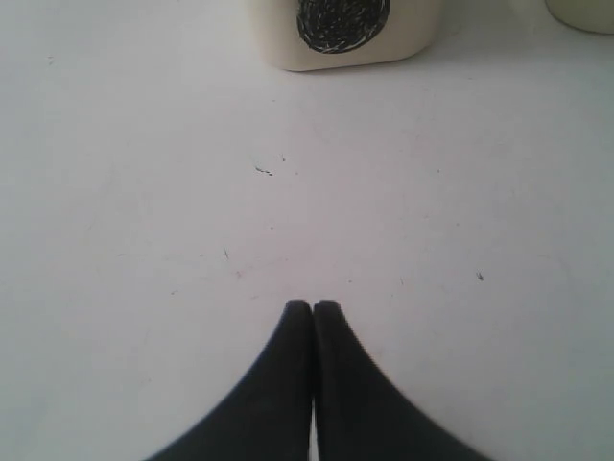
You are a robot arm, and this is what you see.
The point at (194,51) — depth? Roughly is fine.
40 cm
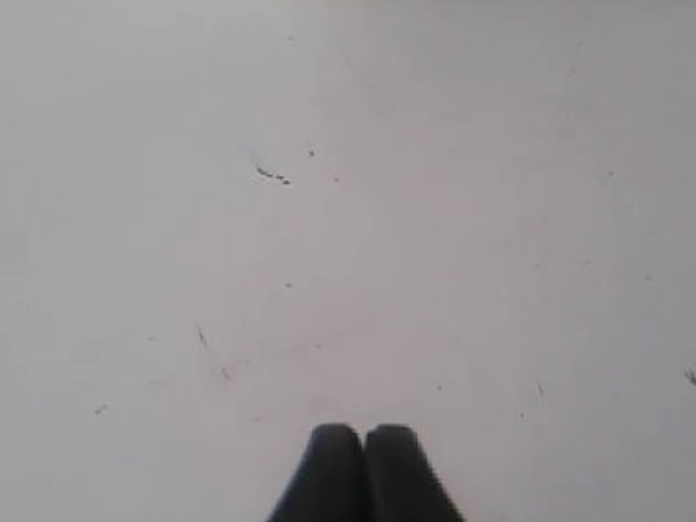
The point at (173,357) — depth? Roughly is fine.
26 cm
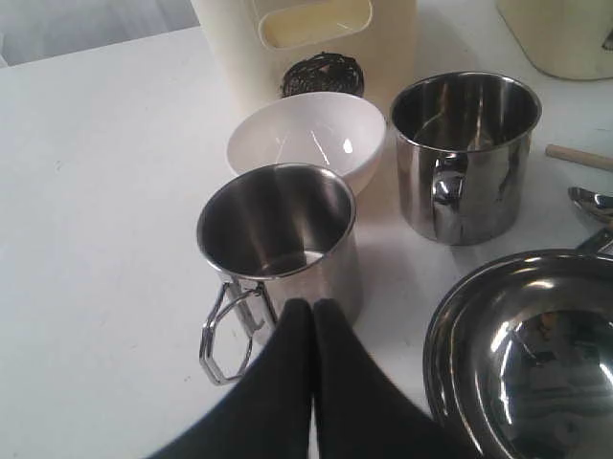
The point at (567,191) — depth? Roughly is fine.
32 cm
